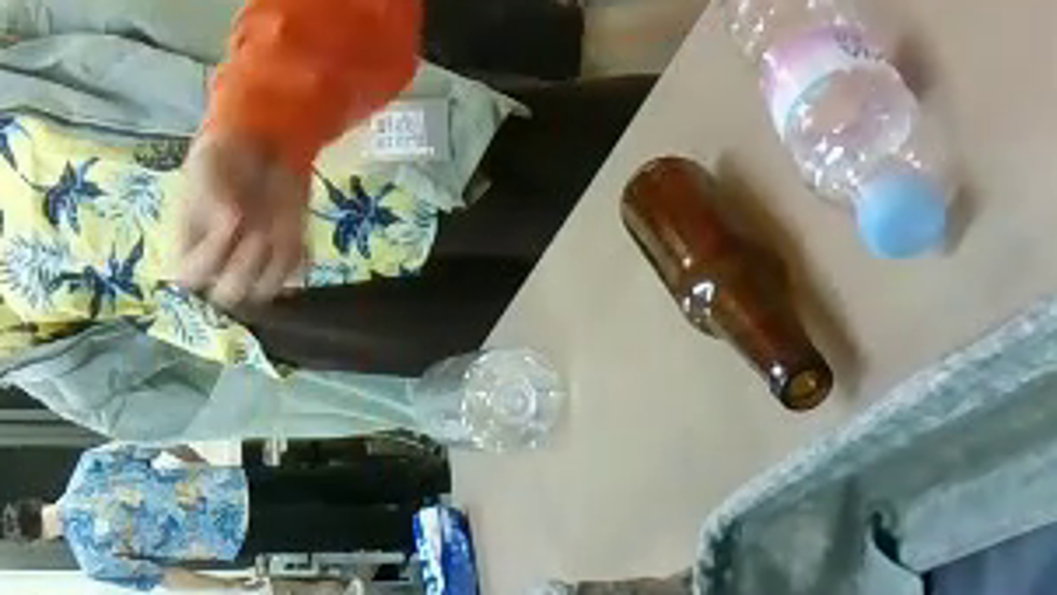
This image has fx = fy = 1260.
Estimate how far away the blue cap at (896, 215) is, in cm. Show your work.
True size ≈ 3.4 cm
Opposite edges: (855, 215), (946, 215)
Apparent size = 946 - 855 = 91 px
Distance from the camera = focal length × true size / apparent size = 1260 × 3.4 / 91 = 47.1 cm
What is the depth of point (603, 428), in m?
0.848
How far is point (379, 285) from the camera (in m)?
1.316
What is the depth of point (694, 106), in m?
0.690
